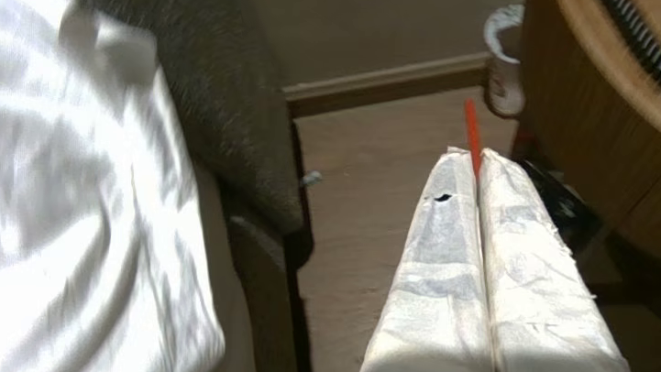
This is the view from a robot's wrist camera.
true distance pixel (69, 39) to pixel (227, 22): 32.0 cm.
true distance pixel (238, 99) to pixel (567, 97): 33.8 cm.
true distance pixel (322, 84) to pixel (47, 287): 70.9 cm.
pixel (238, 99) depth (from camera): 60.9 cm.
